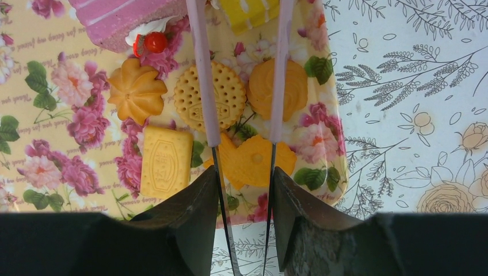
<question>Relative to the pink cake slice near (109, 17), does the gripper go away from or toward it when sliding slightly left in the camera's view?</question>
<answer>toward</answer>
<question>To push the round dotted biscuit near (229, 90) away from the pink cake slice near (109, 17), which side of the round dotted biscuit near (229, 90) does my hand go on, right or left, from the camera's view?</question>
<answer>left</answer>
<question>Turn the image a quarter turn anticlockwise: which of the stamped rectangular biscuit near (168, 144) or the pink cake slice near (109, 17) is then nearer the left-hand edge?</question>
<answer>the pink cake slice</answer>
